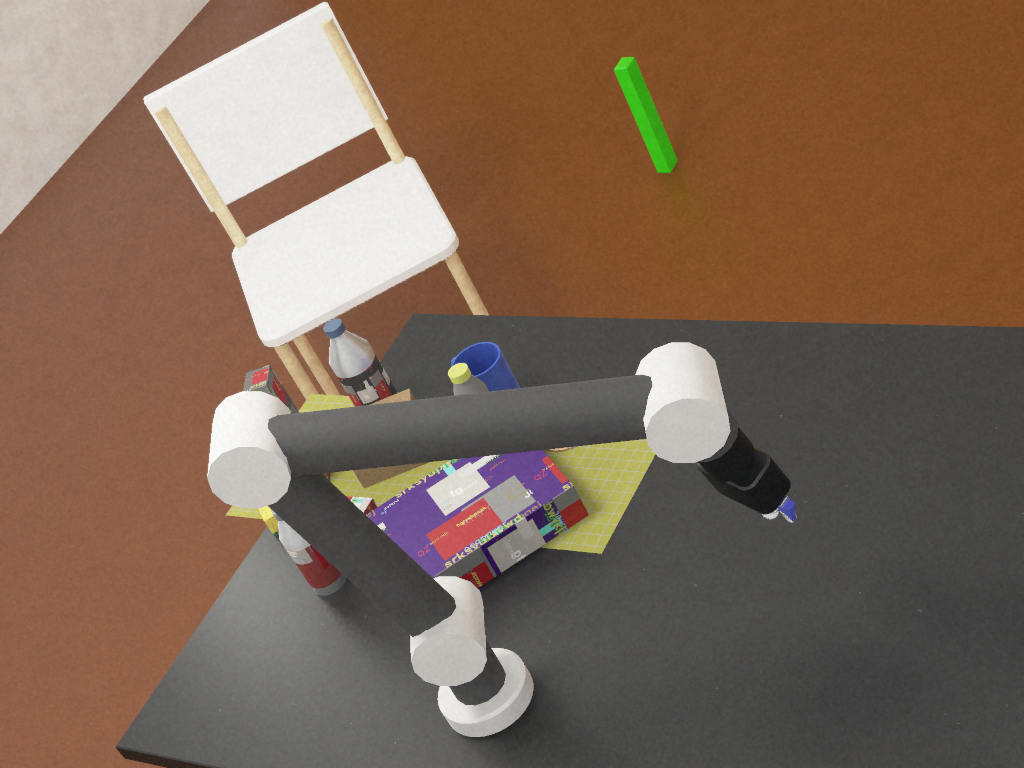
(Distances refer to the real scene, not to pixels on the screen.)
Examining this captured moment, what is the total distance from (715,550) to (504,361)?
491 millimetres

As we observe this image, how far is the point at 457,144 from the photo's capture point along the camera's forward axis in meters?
5.009

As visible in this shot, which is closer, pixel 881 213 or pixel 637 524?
pixel 637 524

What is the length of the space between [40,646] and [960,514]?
239.5 cm

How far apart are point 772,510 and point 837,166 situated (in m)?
2.237

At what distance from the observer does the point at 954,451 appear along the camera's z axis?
7.960 ft

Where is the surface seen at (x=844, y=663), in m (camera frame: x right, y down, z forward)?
(0.386, 0.325, 2.243)

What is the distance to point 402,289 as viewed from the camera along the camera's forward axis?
4.601 metres

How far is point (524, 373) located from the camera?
2.897 m

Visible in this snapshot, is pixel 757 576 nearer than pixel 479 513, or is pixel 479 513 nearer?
pixel 757 576

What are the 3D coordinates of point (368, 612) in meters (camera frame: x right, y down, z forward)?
(-0.196, 0.312, 2.635)

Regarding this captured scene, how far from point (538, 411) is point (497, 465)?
60.3cm

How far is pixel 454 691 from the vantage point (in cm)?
237.5

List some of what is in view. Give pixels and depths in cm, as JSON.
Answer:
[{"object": "box", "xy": [481, 514], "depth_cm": 260.0}]

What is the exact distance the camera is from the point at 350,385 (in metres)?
2.875

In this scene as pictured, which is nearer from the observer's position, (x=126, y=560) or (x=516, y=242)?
(x=126, y=560)

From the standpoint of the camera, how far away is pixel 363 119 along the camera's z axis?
4036 mm

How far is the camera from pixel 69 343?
503.3cm
